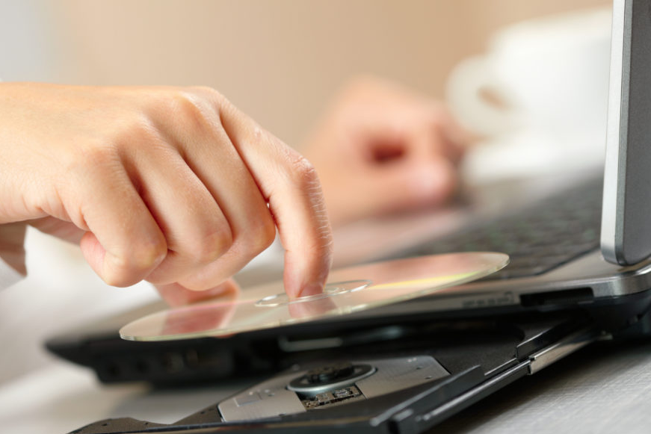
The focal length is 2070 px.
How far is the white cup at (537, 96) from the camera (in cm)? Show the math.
Endpoints: (530, 20), (530, 176)
Actual size: about 11.2 cm
Apparent size = 176 - 20 = 156 px
Distance = focal length * actual size / apparent size = 2070 * 11.2 / 156 = 148.6 cm
